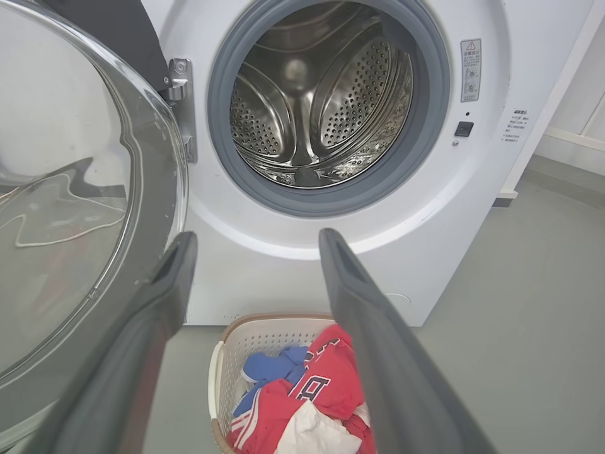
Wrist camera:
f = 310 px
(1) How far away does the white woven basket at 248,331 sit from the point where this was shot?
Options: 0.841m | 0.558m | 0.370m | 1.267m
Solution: 0.558m
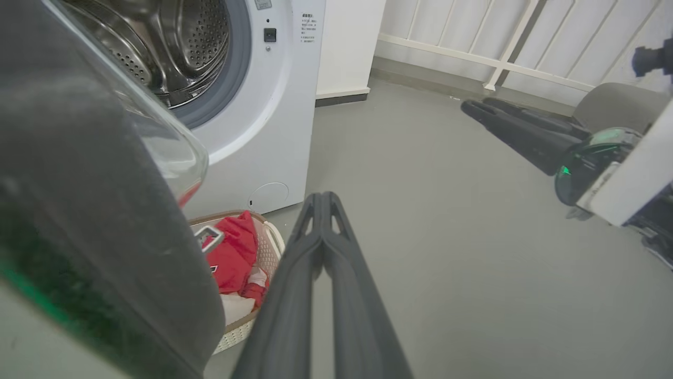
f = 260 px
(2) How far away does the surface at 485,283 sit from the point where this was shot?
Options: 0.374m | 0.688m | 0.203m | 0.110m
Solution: 0.688m
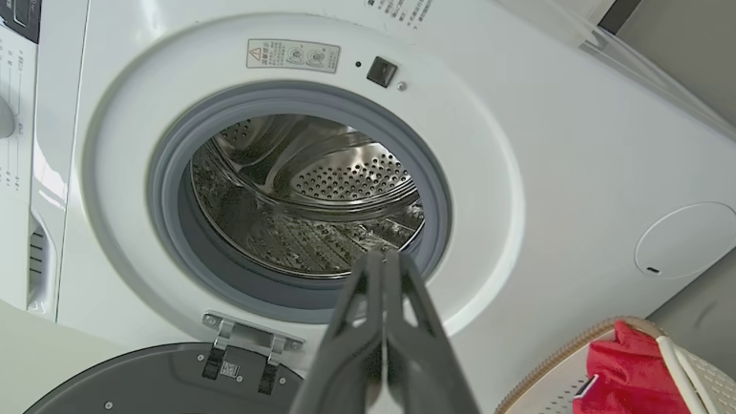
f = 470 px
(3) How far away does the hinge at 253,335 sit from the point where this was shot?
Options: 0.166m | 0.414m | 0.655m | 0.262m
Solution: 0.655m
